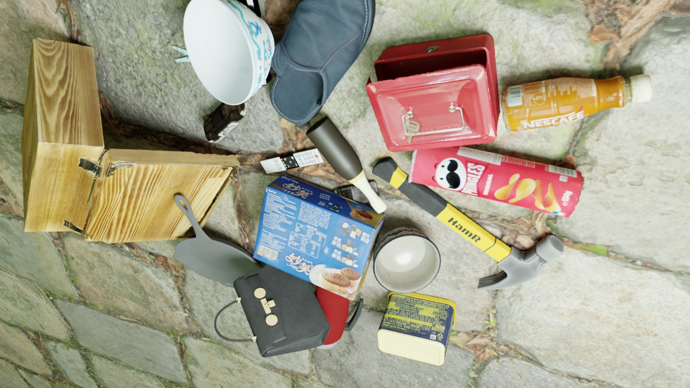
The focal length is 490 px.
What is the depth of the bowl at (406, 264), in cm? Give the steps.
Opposite edges: (373, 259), (440, 259)
Actual size parallel to the image plane ≈ 11.7 cm
Size in the image = 440 - 373 = 67 px
Distance from the camera = focal length * actual size / size in the image = 490 * 11.7 / 67 = 85.6 cm
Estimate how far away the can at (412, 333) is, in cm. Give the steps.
Opposite edges: (381, 321), (448, 338)
Actual size parallel to the image plane ≈ 13.5 cm
Size in the image = sqrt((448 - 381)^2 + (338 - 321)^2) = 69 px
Distance from the camera = focal length * actual size / size in the image = 490 * 13.5 / 69 = 95.9 cm
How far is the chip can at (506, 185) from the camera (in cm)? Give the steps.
Opposite edges: (411, 157), (579, 195)
Actual size parallel to the image plane ≈ 25.0 cm
Size in the image = sqrt((579 - 411)^2 + (195 - 157)^2) = 172 px
Distance from the camera = focal length * actual size / size in the image = 490 * 25.0 / 172 = 71.2 cm
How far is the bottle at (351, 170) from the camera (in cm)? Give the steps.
Opposite edges: (315, 122), (383, 212)
Actual size parallel to the image plane ≈ 18.5 cm
Size in the image = sqrt((383 - 315)^2 + (212 - 122)^2) = 113 px
Distance from the camera = focal length * actual size / size in the image = 490 * 18.5 / 113 = 80.2 cm
